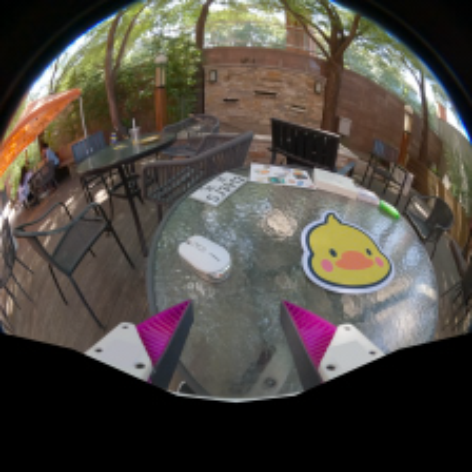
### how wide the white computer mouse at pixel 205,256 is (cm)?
About 5.4 centimetres across.

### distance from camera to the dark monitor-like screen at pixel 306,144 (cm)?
Maybe 95.4 centimetres.

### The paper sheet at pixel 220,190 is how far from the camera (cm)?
Depth: 47.9 centimetres.

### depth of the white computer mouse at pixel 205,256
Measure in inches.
Roughly 11.4 inches from the viewpoint.

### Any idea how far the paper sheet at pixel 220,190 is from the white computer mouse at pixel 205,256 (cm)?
That's roughly 24.4 centimetres.

